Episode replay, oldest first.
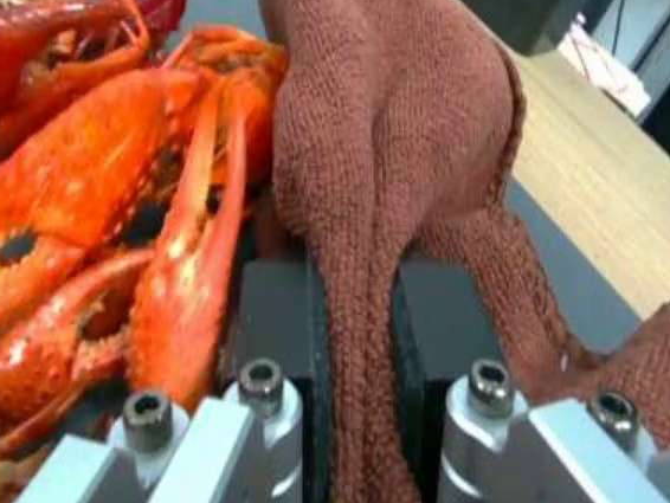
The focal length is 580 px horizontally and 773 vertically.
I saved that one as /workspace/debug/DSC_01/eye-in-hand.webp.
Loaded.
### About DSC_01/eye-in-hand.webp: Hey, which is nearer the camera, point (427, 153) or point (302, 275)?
Going with point (302, 275).

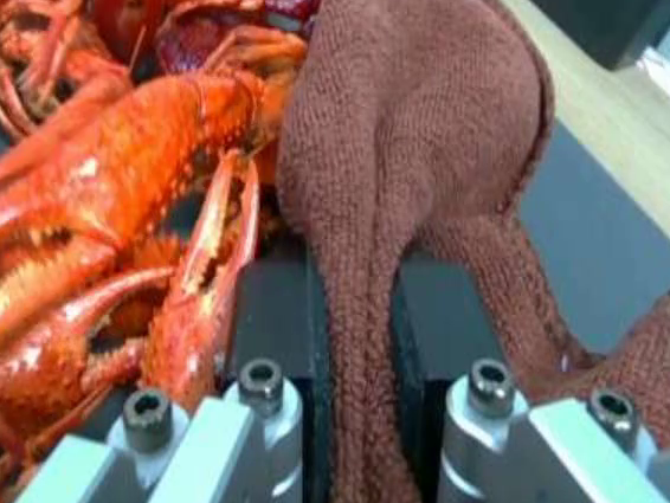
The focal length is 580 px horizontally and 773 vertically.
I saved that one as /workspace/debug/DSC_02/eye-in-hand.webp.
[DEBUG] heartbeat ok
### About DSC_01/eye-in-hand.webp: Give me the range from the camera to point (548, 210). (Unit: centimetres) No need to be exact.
It's about 29cm away.

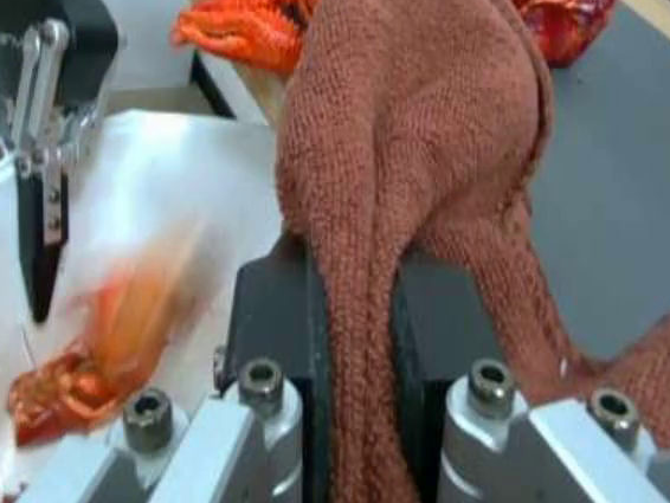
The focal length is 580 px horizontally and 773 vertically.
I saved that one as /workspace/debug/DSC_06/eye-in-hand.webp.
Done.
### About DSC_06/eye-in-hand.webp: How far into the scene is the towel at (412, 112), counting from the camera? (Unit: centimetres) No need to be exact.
Looks like 13cm.

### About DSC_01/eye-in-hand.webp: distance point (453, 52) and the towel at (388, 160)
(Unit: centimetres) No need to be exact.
Straight line: 4cm.

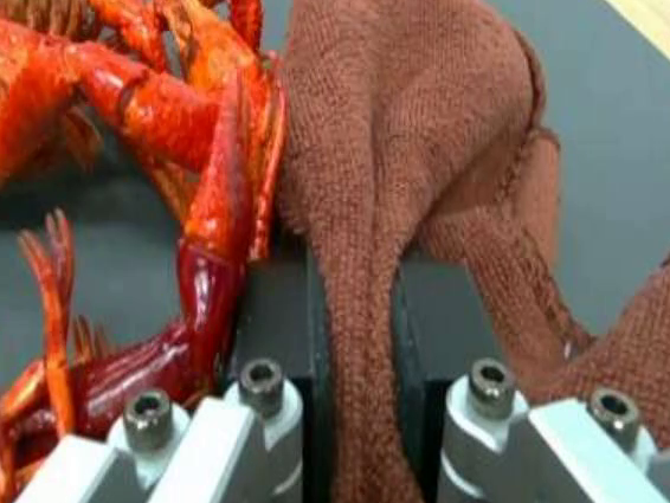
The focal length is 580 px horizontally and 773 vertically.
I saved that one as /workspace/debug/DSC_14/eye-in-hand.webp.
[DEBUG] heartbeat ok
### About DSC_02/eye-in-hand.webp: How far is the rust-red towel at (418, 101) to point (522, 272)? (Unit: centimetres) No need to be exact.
Estimated: 4cm.

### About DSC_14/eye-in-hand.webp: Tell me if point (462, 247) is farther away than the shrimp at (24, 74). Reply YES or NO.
YES

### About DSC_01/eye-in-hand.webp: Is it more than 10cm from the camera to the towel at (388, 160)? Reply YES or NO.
YES

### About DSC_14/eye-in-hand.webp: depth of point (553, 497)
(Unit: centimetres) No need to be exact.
About 7cm.

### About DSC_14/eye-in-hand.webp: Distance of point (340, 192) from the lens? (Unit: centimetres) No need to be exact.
It's 12cm away.

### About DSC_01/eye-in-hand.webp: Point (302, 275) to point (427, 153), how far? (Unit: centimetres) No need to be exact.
Roughly 4cm in a straight line.

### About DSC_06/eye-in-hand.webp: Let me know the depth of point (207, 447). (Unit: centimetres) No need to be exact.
It's about 7cm away.

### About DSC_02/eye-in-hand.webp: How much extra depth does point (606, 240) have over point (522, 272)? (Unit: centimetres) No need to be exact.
Around 13cm deeper.

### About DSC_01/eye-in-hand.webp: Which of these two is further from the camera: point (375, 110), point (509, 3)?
That's point (509, 3).

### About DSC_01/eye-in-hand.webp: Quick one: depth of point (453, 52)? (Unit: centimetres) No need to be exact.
15cm or so.

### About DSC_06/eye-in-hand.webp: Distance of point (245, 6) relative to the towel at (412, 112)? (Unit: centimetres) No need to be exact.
Roughly 11cm.

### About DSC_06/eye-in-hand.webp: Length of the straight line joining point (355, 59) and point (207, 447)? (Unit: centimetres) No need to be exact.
About 8cm.

